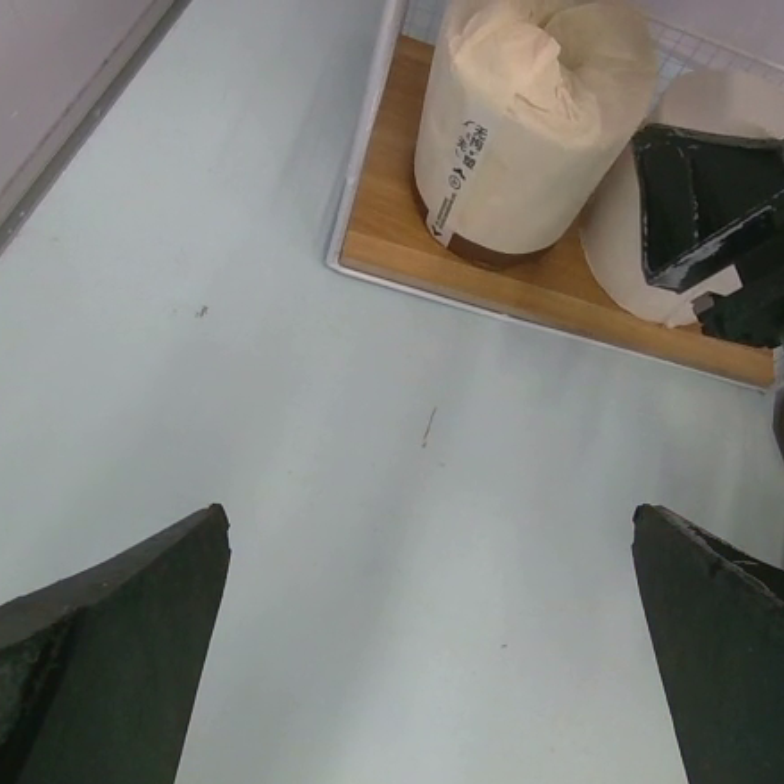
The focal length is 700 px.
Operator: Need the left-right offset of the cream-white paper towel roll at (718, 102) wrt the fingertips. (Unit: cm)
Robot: 15.6 to the right
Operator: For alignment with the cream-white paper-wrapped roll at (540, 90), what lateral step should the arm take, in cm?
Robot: 5.0 to the right
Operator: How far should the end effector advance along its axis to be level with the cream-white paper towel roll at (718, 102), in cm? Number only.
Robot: 29.6
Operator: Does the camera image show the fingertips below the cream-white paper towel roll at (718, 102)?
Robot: yes
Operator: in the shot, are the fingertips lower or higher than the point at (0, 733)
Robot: higher
